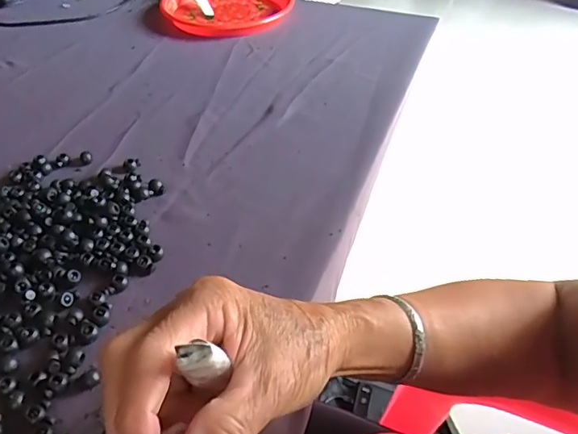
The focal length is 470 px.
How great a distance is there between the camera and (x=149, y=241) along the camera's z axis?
447mm

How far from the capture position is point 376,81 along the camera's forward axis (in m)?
0.706

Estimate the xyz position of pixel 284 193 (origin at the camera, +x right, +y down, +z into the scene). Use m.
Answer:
(-0.006, -0.027, 0.533)

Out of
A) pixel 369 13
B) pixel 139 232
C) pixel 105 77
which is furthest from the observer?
pixel 369 13

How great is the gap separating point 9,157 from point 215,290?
445 mm

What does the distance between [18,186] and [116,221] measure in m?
0.131

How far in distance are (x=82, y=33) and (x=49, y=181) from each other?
1.198 feet

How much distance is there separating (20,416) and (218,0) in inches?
29.42

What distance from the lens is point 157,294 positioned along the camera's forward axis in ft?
1.377

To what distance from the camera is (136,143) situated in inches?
21.39

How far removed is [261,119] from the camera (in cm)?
62.0

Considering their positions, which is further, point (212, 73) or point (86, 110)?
point (212, 73)

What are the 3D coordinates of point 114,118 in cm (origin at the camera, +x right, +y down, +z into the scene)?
(-22.6, -12.7, 58.5)

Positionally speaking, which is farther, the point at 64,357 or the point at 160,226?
the point at 160,226

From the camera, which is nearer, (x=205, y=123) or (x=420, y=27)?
(x=205, y=123)

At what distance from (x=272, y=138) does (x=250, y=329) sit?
0.398 metres

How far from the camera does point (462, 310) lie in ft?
1.110

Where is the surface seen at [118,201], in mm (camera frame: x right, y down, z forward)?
(-178, -16, 480)

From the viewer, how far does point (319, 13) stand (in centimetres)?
86.0

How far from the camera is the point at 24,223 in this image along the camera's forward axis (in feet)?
1.454

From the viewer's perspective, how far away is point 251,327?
0.733ft

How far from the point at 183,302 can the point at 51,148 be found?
42.5 centimetres

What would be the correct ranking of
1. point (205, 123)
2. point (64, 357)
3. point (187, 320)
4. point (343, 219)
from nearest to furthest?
point (187, 320)
point (64, 357)
point (343, 219)
point (205, 123)
